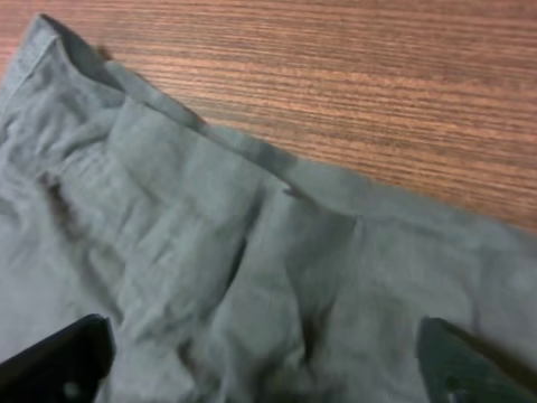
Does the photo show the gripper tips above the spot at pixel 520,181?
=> No
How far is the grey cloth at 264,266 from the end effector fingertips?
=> Around 39 millimeters
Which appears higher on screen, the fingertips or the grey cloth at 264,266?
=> The grey cloth at 264,266
